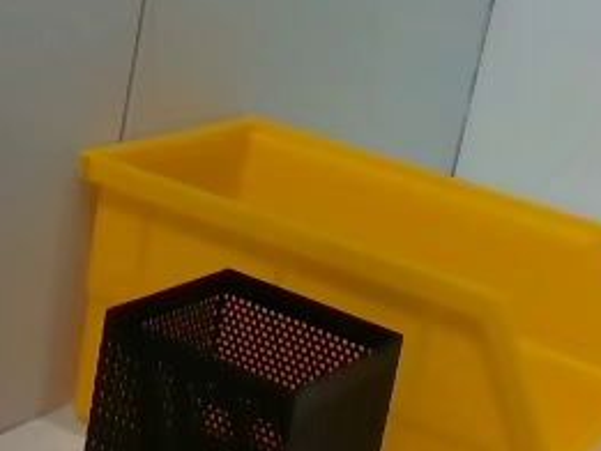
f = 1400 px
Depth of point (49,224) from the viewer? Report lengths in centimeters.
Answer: around 56.7 cm
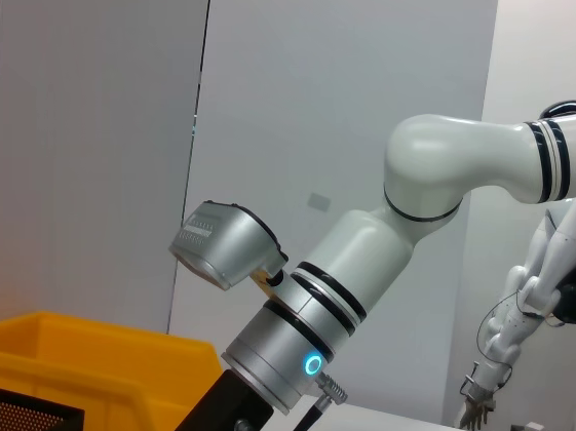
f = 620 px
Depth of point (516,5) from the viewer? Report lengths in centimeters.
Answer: around 240.5 cm
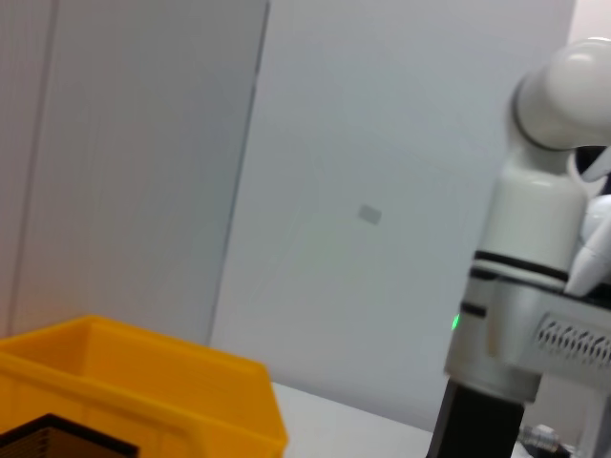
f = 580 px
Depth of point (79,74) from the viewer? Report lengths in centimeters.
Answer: around 50.3 cm
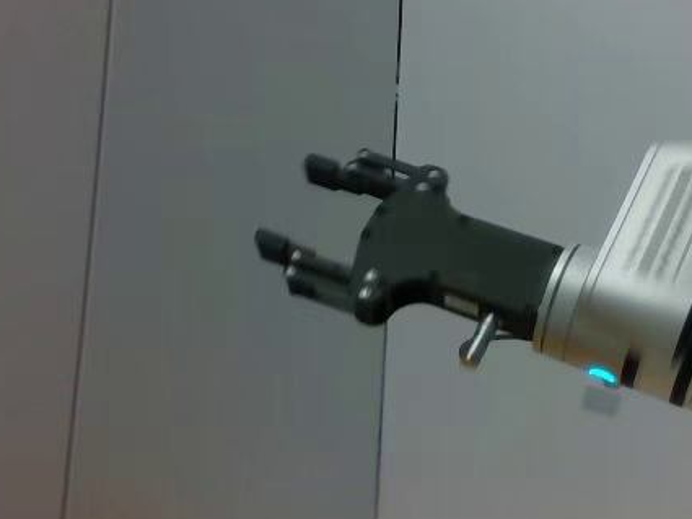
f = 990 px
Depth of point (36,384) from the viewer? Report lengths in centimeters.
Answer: around 53.8 cm
